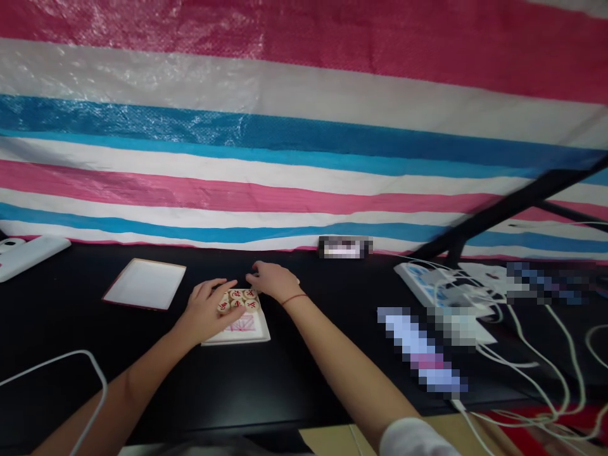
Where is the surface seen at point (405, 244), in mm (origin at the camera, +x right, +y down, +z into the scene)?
(276, 66, 759)

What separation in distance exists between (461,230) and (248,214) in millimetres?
604

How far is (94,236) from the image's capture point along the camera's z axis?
1.055ft

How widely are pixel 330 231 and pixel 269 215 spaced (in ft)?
0.759

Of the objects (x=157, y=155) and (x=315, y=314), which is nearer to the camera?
(x=157, y=155)

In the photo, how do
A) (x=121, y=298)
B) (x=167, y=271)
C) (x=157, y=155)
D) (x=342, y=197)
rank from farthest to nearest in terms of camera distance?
(x=342, y=197), (x=167, y=271), (x=121, y=298), (x=157, y=155)

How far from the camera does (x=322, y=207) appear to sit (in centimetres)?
46.5

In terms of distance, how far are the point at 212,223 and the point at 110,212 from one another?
7.60 inches

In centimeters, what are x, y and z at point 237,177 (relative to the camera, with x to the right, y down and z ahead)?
(-10.5, -11.1, 32.0)

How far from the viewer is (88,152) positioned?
0.669 ft

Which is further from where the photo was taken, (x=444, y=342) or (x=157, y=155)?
(x=444, y=342)

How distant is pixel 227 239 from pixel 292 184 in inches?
8.54

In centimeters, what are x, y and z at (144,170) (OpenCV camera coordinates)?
(-24.8, -12.7, 25.8)

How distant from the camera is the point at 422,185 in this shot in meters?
0.489

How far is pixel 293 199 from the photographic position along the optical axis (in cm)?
41.0

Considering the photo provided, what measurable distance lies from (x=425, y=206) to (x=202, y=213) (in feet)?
1.709

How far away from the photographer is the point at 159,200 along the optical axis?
0.963 feet

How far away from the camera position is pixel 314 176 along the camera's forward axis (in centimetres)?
36.2

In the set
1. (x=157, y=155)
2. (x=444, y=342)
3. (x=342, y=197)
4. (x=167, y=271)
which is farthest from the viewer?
(x=444, y=342)

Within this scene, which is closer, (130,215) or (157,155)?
(157,155)

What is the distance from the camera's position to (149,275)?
0.329m

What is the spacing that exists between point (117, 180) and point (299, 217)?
0.365 m

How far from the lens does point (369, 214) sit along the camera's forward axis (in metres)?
0.562
